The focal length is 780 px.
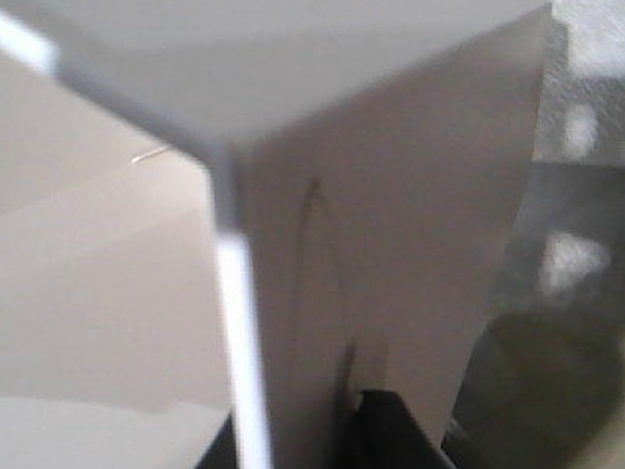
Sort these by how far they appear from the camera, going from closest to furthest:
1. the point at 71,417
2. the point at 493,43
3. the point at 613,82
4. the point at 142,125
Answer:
the point at 142,125 < the point at 493,43 < the point at 71,417 < the point at 613,82

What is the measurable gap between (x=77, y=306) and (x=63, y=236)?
0.054 metres

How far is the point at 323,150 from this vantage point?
3.97 inches

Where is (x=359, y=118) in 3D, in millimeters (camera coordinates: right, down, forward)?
(7, -17, 113)

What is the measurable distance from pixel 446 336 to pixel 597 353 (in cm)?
50.1

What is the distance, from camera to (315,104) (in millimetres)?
98

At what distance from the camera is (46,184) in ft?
1.436

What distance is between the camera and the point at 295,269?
3.82 inches

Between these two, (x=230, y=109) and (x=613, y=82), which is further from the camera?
(x=613, y=82)

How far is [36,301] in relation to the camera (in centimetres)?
38.6

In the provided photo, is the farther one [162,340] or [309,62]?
[162,340]

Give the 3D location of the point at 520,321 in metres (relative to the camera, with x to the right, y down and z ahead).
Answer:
(0.187, 0.079, 0.701)

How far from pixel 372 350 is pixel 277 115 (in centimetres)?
6.9

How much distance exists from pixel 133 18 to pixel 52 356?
283mm

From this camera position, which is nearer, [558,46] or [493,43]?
[493,43]

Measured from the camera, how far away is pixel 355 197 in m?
0.121

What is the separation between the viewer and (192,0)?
5.04 inches

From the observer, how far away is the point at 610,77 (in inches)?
25.26

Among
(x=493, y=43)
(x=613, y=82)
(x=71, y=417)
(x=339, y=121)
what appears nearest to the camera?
(x=339, y=121)

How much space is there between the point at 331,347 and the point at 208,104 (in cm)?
4.4

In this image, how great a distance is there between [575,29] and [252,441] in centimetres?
62.3

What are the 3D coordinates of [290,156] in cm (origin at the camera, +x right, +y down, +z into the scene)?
(-0.2, -0.9, 9.1)

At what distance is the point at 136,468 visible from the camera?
308 mm
